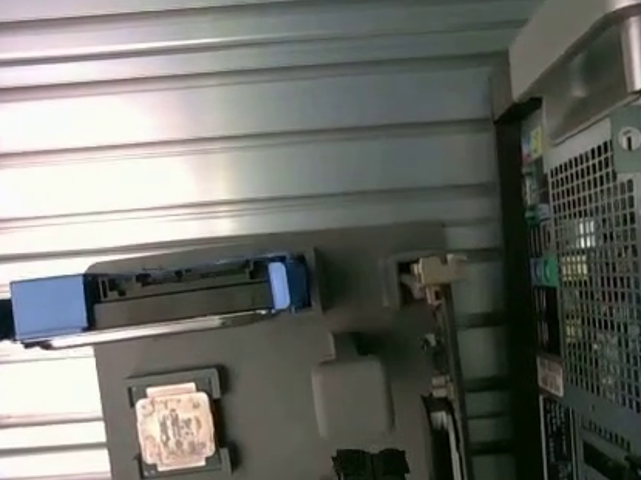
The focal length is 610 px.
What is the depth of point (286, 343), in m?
0.36
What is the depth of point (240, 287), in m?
0.22
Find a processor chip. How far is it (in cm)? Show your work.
Position in the image: (176, 429)
Edge pixels: (170, 386), (180, 469)
Apparent size = sqrt((180 - 170)**2 + (469 - 386)**2) = 84 px
Real size ~ 4.9 cm
Depth = focal length * real size / apparent size = 610 * 4.9 / 84 = 35.6 cm
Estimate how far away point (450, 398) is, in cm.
30.1
